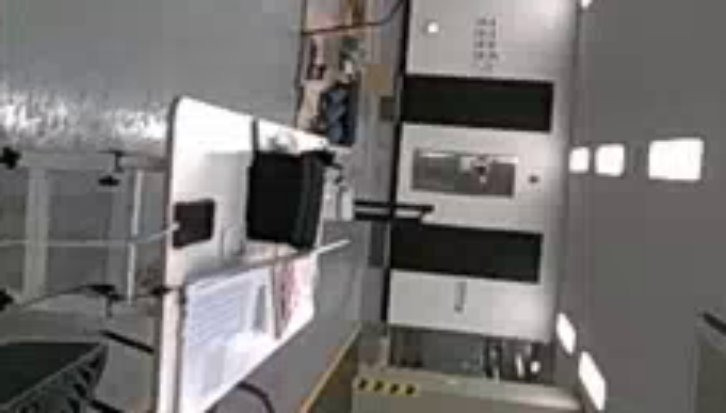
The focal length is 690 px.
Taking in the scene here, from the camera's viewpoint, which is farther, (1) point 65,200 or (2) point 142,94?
(2) point 142,94

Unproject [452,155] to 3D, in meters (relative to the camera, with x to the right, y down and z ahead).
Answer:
(1.195, -0.695, 9.262)

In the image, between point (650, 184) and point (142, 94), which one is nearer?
point (142, 94)

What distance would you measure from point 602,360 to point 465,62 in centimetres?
426.2

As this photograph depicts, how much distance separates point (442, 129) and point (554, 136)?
1.47 meters

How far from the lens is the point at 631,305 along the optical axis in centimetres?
582.7

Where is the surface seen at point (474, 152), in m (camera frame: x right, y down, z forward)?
(1.490, -0.735, 9.231)

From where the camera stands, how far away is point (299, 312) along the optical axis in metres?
2.05

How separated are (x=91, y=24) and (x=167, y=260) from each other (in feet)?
4.27

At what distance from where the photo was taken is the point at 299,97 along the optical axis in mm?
4463

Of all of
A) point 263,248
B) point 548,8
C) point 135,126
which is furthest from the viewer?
point 548,8

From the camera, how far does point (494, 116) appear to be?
30.066ft

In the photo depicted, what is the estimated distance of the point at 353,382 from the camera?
311.65 inches

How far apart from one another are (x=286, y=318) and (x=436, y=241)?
7.60 meters

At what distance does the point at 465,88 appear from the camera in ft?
30.11

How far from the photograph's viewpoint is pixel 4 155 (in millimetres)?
1285

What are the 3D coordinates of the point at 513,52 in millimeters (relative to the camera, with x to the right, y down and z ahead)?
(1980, -2034, 9041)

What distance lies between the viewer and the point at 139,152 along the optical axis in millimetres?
2475

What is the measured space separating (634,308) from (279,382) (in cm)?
293.0

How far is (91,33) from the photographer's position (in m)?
2.14

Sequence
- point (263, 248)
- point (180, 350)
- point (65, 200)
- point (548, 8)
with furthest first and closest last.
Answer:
point (548, 8) → point (65, 200) → point (263, 248) → point (180, 350)

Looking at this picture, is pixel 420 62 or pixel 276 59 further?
pixel 420 62

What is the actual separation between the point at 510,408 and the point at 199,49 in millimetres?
5881
